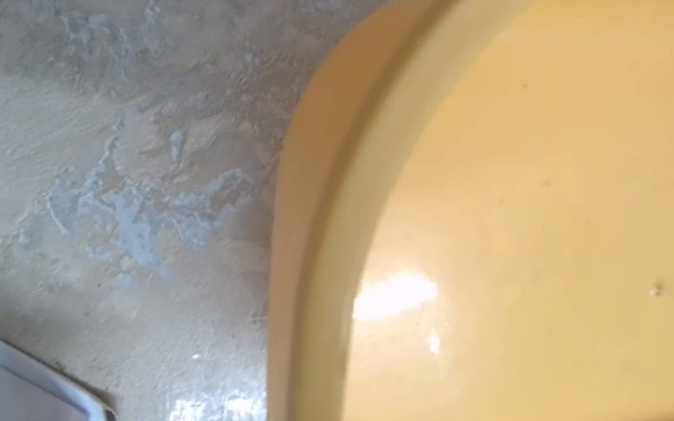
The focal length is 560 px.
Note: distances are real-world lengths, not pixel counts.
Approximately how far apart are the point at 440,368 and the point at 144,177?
10.3cm

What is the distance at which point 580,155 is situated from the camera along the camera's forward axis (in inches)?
6.10

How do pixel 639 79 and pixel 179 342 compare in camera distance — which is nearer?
pixel 639 79

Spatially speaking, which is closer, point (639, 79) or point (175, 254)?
point (639, 79)

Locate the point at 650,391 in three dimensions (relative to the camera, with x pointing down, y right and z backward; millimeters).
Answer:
(54, 99, -187)

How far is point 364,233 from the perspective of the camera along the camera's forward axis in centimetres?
6.3

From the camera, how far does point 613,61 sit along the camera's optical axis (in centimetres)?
14.8

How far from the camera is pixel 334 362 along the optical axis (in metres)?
0.066

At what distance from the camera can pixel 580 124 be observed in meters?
0.152

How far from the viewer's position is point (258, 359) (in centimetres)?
18.8

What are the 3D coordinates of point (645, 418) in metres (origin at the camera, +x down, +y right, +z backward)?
(0.062, 0.099, -0.189)

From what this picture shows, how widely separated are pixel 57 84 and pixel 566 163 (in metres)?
0.149

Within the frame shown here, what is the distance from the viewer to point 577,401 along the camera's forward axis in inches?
7.11

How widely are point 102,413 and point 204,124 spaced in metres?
0.095

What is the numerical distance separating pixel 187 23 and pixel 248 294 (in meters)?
0.082

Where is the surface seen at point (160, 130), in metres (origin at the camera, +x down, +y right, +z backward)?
(-0.024, -0.055, -0.170)

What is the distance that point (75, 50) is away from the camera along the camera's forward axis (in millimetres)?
163

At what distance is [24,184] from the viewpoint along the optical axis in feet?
0.557

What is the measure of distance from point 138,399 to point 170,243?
0.052 meters

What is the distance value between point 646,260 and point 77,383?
0.601 feet

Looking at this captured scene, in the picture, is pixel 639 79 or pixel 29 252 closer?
pixel 639 79
